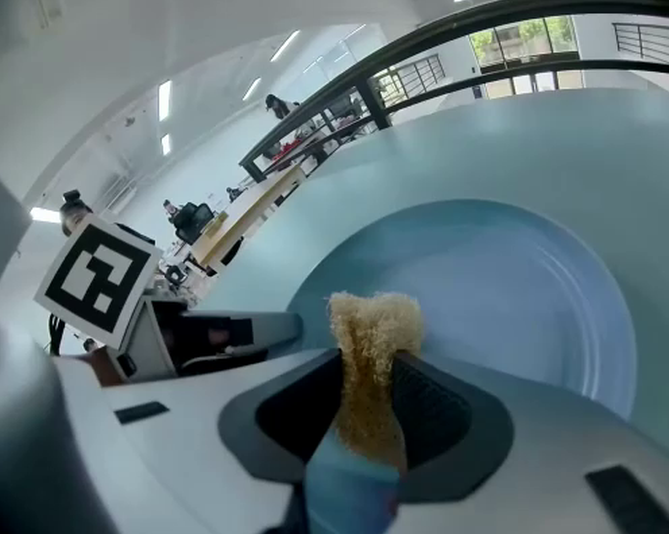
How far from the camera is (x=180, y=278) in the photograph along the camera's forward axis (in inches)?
175.69

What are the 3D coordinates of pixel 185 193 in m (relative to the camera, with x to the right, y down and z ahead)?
(-3.905, -1.786, 4.503)

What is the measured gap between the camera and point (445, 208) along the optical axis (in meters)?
0.16

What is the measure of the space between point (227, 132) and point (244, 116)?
0.72 metres

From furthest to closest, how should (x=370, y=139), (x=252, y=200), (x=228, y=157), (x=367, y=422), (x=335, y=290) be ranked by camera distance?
(x=228, y=157), (x=252, y=200), (x=370, y=139), (x=335, y=290), (x=367, y=422)

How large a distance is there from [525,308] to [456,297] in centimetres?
4.8

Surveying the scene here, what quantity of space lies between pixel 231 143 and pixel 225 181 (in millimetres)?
1063

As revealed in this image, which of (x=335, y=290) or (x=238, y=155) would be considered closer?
(x=335, y=290)

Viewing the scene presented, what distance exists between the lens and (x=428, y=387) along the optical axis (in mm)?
70

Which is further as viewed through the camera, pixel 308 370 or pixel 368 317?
pixel 368 317

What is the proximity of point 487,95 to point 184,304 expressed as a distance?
7798 mm

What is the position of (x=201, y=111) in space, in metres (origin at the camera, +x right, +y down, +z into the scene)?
(-3.469, -3.731, 3.798)

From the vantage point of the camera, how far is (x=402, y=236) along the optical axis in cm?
19.0

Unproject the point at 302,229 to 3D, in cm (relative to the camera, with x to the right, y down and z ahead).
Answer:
(-6.3, -7.3, 39.4)

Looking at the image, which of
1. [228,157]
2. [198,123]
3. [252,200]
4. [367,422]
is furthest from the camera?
[228,157]

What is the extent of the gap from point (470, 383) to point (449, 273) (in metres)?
0.10

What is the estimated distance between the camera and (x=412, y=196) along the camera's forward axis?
0.837 feet

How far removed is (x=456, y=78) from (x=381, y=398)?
732.1cm

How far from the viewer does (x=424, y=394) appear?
0.240 feet

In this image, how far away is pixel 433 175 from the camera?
0.839ft

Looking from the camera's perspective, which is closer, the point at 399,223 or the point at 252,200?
the point at 399,223

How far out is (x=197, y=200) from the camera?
474.2 centimetres

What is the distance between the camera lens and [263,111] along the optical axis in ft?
16.25
